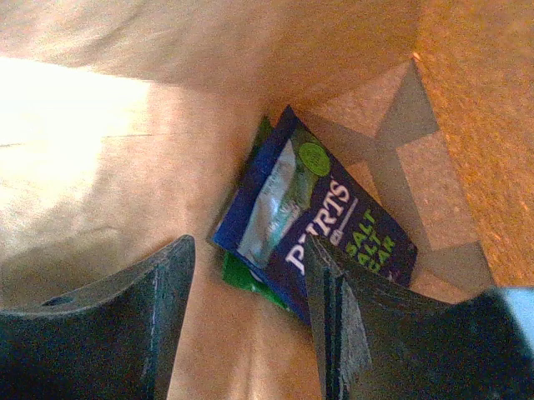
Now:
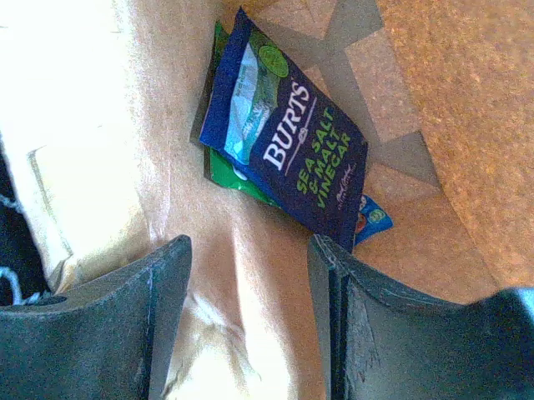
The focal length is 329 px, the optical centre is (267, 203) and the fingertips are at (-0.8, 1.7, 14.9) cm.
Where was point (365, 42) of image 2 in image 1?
[418, 144]
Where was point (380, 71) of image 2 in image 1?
[433, 174]
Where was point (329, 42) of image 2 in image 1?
[381, 141]
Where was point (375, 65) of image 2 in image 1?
[428, 167]
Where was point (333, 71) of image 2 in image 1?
[382, 170]
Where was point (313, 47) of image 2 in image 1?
[363, 144]
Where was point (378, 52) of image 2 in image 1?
[432, 155]
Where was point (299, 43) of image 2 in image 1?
[349, 140]
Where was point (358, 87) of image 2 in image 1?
[409, 189]
